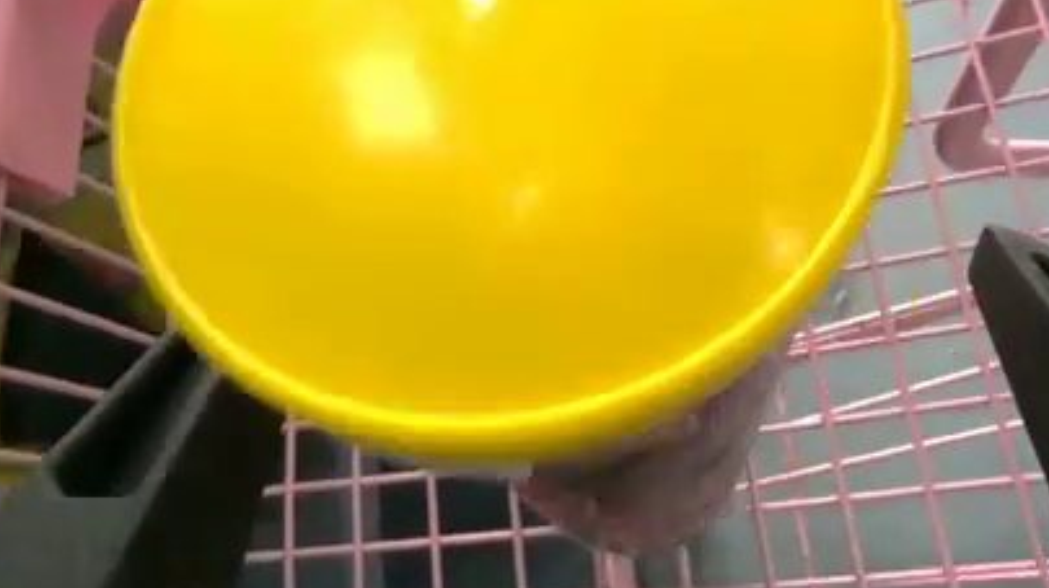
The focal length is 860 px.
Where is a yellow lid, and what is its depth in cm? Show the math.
Pixel: (508, 107)
Edges: (115, 138), (897, 138)
Size in pixels = 897 - 115 = 782 px
True size: about 7.0 cm
Distance from the camera = focal length * true size / size in pixels = 860 * 7.0 / 782 = 7.7 cm
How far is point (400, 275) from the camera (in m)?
0.070
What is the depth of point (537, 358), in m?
0.068
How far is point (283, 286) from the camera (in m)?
0.071
